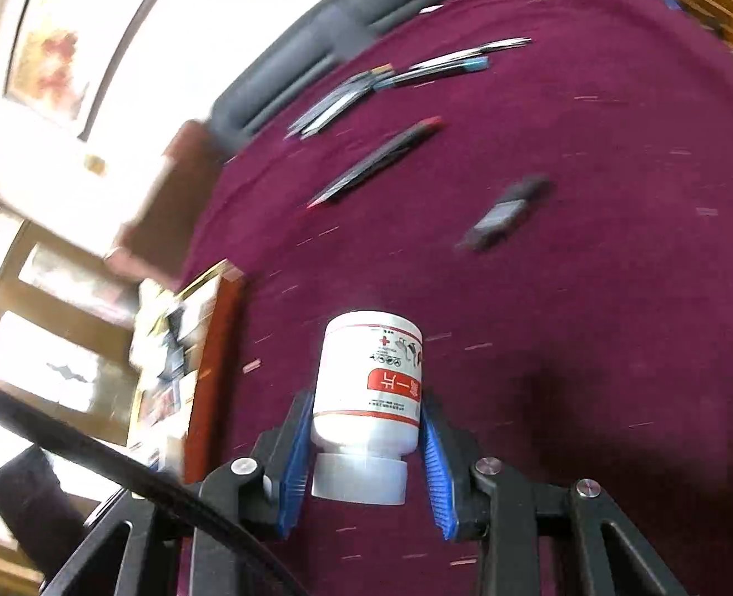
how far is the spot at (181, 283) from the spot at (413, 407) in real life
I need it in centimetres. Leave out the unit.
66.6
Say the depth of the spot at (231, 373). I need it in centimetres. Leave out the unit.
35.1
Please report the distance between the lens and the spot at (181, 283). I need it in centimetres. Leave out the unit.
63.7
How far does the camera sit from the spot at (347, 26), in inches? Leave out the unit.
42.0
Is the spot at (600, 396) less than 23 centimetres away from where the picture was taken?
yep
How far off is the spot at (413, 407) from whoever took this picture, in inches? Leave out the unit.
4.3
